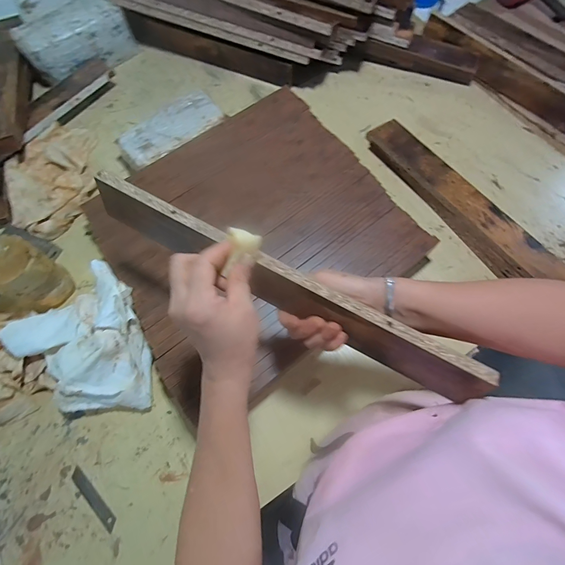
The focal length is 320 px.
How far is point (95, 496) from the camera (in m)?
0.47
